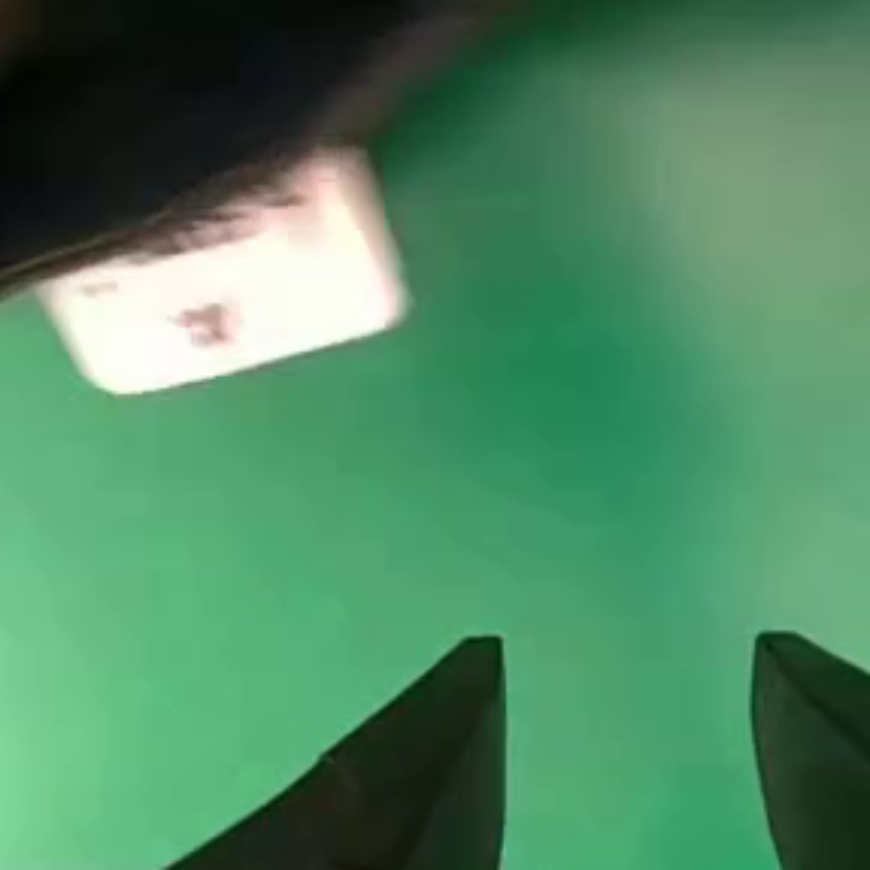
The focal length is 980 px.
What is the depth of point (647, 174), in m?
0.160
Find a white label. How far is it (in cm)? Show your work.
Location: (265, 286)
Edge pixels: (83, 368), (387, 225)
Size in the image = sqrt((387 - 83)^2 + (368 - 225)^2) = 336 px
Actual size: about 5.9 cm
Depth = focal length * actual size / size in the image = 980 * 5.9 / 336 = 17.2 cm
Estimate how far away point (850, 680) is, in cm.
9.0
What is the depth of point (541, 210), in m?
0.162
